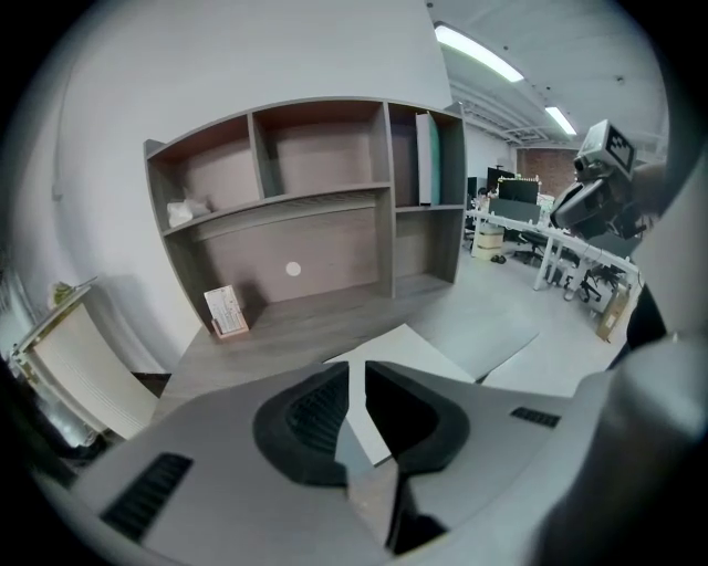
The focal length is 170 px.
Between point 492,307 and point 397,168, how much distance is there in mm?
540

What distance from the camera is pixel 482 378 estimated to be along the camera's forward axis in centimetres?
25.6

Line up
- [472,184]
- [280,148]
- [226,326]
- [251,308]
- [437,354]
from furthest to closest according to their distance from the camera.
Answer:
[472,184] > [251,308] > [226,326] > [280,148] > [437,354]

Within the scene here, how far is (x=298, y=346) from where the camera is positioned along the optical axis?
389 mm

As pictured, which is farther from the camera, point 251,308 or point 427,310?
point 251,308

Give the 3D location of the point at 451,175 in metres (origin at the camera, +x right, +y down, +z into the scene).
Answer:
(0.317, -0.349, 0.446)

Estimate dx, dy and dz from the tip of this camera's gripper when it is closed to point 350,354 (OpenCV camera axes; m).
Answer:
(-0.019, 0.110, 0.245)

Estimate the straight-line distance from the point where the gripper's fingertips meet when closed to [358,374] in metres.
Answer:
0.240

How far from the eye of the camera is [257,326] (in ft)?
1.527

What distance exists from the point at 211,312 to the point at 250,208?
325 millimetres

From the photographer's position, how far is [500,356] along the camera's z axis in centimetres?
28.4

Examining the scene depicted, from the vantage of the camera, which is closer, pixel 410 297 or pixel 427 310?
pixel 427 310

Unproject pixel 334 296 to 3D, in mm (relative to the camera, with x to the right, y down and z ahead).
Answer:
(-72, 54, 579)

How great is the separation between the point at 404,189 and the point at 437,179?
0.389 feet

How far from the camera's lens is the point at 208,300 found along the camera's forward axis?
39.3 cm

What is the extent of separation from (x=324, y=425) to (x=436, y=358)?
12.32 inches

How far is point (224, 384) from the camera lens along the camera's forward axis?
0.941ft

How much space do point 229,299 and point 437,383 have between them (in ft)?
1.768

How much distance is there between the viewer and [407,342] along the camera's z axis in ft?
1.199

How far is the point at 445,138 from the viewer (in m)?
0.404

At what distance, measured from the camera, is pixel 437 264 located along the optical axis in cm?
64.1

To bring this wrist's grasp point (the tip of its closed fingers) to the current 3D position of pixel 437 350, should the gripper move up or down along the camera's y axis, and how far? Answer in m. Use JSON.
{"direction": "down", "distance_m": 0.100}

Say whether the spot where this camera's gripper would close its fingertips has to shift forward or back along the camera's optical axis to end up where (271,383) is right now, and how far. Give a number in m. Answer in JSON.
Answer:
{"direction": "back", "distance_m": 0.038}

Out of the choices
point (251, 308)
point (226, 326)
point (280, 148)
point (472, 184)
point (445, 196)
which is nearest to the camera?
point (280, 148)

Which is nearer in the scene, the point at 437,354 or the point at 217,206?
the point at 437,354

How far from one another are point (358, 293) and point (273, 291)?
12.07 inches

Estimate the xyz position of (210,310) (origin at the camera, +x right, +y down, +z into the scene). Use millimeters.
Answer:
(-429, 85, 401)
